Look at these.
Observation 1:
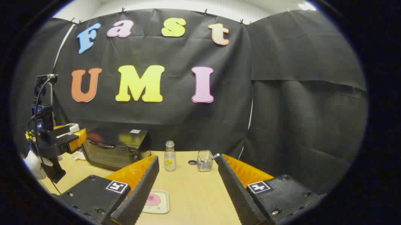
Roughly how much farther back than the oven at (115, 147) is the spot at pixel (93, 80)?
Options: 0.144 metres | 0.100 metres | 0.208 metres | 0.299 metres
0.208 metres
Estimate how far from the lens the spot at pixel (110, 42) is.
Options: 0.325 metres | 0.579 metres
0.579 metres
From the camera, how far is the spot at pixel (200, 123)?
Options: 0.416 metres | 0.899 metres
0.899 metres
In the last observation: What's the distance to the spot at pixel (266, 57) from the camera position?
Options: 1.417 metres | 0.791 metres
0.791 metres
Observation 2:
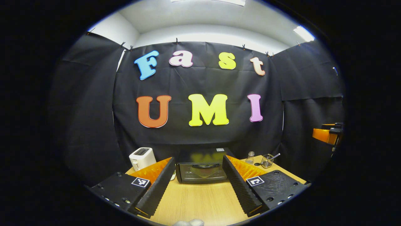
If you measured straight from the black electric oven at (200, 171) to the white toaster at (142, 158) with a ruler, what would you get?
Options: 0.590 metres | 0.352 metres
0.352 metres
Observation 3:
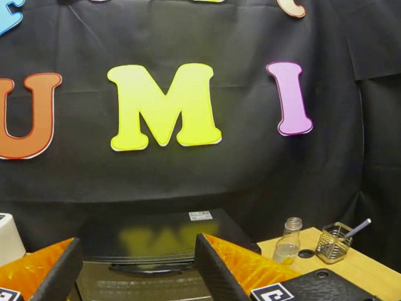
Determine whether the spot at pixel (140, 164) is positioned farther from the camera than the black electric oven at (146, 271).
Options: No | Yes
Yes
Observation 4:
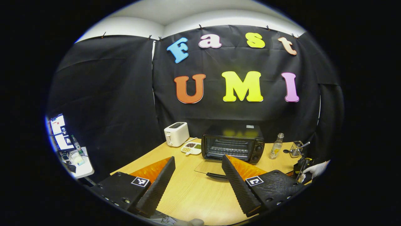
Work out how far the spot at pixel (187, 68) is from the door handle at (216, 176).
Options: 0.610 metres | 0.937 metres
0.937 metres
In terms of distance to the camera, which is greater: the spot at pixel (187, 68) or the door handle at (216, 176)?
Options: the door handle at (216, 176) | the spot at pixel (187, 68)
the spot at pixel (187, 68)
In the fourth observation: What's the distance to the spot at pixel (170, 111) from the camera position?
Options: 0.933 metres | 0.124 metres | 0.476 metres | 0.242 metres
0.933 metres
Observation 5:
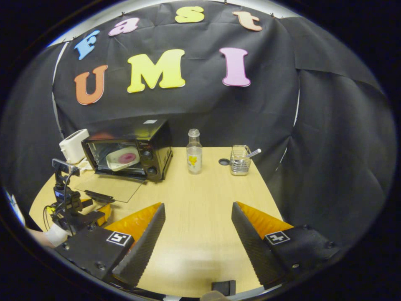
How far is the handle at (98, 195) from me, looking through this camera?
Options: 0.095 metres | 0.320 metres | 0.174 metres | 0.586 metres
0.320 metres
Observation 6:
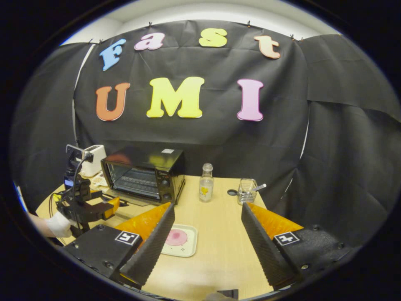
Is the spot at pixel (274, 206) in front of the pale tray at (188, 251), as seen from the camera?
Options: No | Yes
No
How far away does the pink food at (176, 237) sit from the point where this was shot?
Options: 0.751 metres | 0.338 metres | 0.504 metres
0.338 metres
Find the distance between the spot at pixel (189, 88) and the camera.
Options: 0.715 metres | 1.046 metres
0.715 metres
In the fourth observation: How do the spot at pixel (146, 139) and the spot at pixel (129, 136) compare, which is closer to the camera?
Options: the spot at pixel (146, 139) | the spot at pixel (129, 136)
the spot at pixel (129, 136)
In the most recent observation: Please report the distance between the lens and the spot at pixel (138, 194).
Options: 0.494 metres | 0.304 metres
0.494 metres
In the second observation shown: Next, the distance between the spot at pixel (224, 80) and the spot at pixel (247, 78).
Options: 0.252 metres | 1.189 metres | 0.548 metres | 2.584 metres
0.252 metres
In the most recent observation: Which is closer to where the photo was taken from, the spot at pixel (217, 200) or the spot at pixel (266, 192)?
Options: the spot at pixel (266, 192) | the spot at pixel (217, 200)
the spot at pixel (217, 200)
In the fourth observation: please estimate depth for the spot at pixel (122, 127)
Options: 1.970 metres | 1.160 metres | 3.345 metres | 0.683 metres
0.683 metres
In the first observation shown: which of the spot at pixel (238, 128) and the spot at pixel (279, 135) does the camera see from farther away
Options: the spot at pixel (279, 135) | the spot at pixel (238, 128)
the spot at pixel (238, 128)
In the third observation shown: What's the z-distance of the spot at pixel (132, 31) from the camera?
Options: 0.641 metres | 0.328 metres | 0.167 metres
0.641 metres
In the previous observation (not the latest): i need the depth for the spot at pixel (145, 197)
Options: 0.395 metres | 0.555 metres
0.395 metres
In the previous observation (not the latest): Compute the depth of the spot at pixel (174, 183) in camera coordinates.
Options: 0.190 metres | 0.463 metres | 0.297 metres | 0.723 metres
0.463 metres
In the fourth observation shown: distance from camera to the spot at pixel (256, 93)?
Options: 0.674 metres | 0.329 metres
0.674 metres
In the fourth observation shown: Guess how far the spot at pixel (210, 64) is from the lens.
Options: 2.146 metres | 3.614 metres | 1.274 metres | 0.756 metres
0.756 metres
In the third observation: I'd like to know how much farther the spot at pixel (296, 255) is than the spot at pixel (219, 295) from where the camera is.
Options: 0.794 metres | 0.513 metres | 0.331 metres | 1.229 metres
0.331 metres
